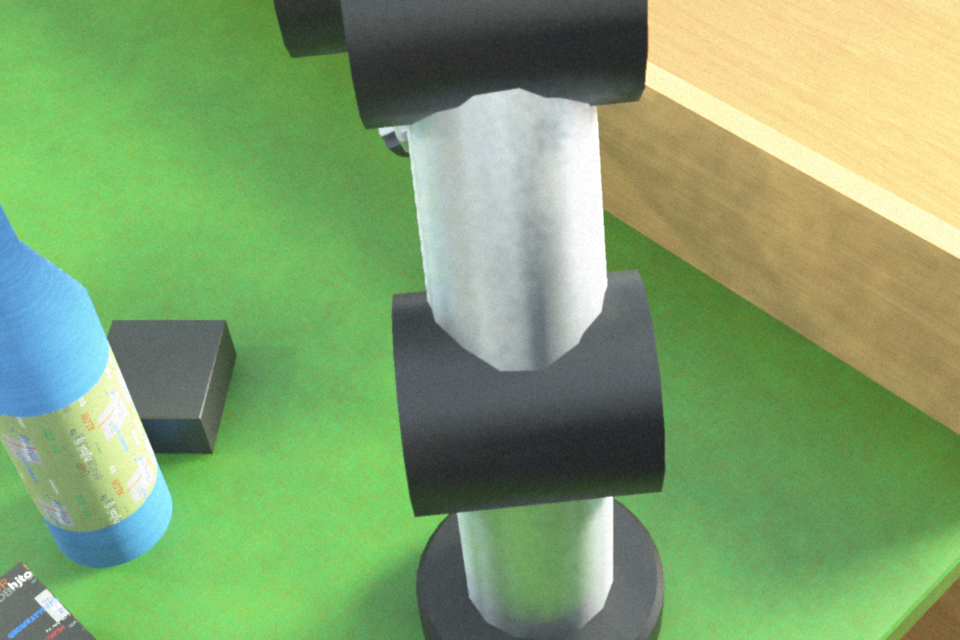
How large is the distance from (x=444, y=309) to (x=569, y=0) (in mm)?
157

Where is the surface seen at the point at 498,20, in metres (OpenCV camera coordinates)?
(0.007, -0.116, 0.525)

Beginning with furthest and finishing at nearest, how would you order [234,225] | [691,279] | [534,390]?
[234,225] → [691,279] → [534,390]

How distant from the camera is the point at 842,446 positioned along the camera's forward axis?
0.87 meters

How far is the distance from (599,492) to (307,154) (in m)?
0.55

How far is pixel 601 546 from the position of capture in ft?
2.34

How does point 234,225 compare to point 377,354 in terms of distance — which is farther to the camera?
point 234,225

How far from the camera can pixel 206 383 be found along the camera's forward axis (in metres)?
0.89

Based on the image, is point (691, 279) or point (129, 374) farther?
point (691, 279)

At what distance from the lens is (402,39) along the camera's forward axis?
0.53 m

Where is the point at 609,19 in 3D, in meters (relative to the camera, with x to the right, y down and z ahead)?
(0.051, -0.117, 0.528)

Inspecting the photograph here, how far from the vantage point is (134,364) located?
2.978 ft

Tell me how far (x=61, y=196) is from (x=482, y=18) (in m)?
0.66

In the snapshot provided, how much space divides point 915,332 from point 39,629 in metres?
0.55

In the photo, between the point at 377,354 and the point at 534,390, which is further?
the point at 377,354

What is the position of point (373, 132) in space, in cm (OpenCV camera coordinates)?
(-8.8, -15.5, 111.8)

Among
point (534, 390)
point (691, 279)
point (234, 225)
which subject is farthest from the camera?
point (234, 225)

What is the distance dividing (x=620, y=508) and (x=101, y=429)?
0.30 metres

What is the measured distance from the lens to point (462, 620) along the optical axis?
2.498ft

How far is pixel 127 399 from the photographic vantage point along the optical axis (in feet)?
2.60

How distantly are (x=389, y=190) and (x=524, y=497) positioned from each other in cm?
48.1

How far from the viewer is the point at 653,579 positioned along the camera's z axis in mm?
771

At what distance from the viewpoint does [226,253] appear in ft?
3.38
